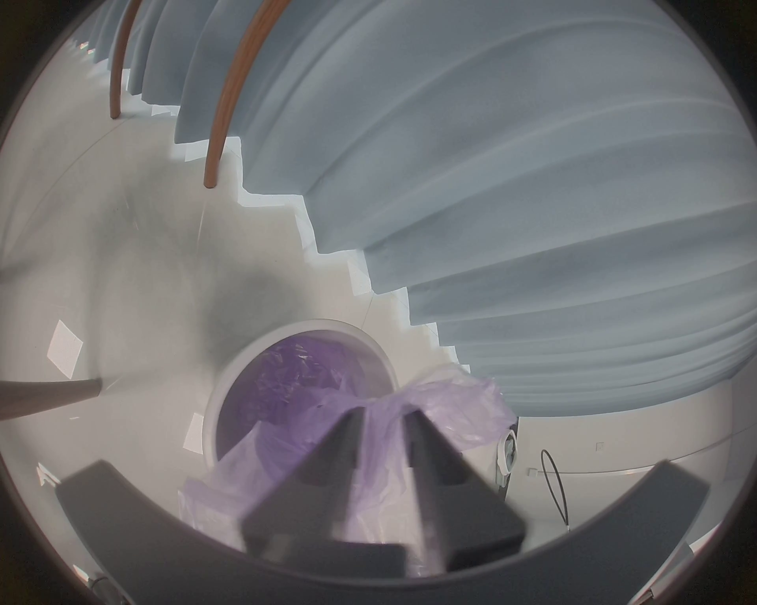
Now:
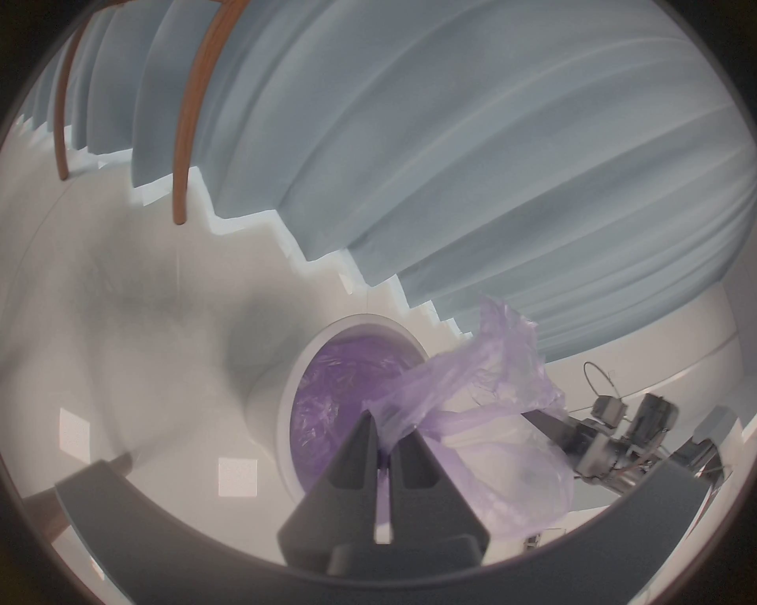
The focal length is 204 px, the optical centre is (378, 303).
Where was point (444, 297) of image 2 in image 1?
[449, 324]
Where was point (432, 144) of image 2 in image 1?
[462, 165]
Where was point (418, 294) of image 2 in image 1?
[422, 314]
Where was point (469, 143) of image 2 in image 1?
[505, 173]
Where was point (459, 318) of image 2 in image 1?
[459, 347]
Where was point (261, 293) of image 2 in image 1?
[266, 271]
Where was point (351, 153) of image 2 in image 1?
[382, 157]
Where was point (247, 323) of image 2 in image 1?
[243, 296]
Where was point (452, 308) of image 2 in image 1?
[454, 336]
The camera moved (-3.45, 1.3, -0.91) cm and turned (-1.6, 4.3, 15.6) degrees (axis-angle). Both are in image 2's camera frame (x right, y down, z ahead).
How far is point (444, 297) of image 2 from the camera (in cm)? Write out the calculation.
In image 1: (449, 324)
Lens distortion: small
Without the rotation = (449, 324) rotated by (1.6, -4.3, -15.6) degrees = (435, 301)
Disparity in x = 435 - 444 = -9 px, too small to triangulate
Depth ≈ 74.1 cm
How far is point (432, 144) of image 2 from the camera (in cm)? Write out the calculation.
In image 1: (462, 165)
Lens distortion: too large to triangulate
Depth ≈ 22.9 cm
